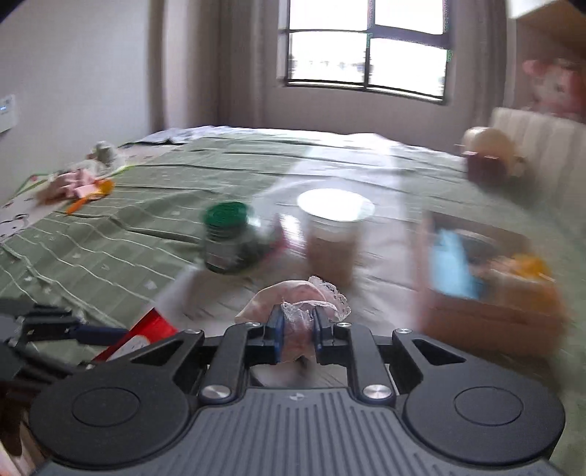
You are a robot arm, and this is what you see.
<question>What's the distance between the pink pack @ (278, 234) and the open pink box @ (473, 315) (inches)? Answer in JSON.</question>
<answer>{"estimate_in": 9.7}</answer>
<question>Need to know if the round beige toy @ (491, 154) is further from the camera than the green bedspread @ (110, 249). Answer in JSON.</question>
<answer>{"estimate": true}</answer>
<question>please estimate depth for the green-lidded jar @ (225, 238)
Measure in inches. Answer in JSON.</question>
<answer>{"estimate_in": 12.5}</answer>
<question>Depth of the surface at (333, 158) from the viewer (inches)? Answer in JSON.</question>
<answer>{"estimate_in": 33.5}</answer>
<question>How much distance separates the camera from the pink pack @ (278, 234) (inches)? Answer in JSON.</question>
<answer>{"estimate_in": 13.6}</answer>
